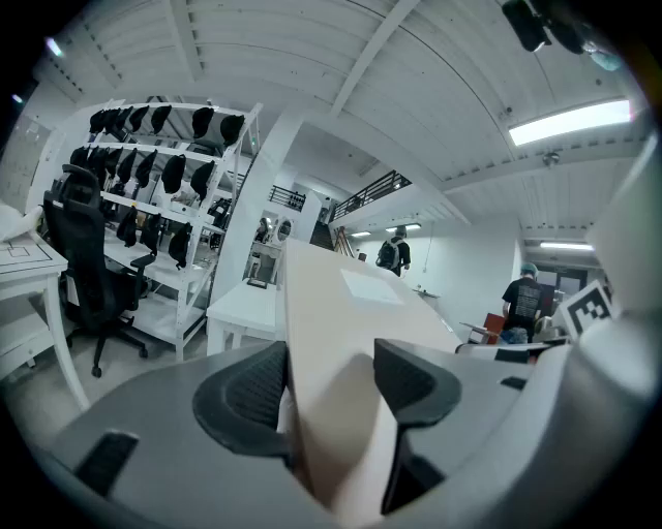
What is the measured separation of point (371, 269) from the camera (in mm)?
206

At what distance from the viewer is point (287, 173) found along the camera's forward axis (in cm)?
589.6

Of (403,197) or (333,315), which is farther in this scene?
(403,197)

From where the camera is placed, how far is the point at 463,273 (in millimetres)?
2595

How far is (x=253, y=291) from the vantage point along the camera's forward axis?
29.55 inches

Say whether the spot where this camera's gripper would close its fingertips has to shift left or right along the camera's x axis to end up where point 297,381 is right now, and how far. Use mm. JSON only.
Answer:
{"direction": "left", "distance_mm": 26}

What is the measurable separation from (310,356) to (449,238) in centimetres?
408.8

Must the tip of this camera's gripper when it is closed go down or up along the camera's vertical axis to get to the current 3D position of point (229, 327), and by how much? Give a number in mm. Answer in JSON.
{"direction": "down", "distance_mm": 146}

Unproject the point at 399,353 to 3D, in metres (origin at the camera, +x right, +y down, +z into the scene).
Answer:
(0.036, 0.046, 0.071)

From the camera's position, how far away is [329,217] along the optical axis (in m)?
6.95

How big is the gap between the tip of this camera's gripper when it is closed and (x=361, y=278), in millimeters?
74

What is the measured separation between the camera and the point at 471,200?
2.13 meters

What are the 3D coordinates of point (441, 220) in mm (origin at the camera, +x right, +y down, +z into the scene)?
(2741, -1106, 3324)

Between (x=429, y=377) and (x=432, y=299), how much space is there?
379.6cm

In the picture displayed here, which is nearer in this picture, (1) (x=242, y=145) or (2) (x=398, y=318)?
(2) (x=398, y=318)

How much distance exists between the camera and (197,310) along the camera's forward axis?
132.4cm

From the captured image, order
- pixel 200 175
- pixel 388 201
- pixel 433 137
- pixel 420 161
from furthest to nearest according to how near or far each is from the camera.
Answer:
pixel 388 201
pixel 420 161
pixel 433 137
pixel 200 175

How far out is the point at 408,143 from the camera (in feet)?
5.53

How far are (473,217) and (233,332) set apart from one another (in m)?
4.09

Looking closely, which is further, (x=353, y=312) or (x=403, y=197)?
(x=403, y=197)

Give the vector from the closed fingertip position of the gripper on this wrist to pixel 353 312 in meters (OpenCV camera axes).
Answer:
(0.011, -0.015, 0.014)

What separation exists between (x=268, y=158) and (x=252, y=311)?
4.900ft

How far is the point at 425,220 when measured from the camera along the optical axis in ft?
11.99

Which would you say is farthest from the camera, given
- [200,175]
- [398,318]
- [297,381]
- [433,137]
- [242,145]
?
[433,137]

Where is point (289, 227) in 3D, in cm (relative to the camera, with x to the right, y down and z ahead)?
(-106.5, -96.8, 391.1)

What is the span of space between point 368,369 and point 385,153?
8.007ft

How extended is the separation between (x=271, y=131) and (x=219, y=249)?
1305 mm
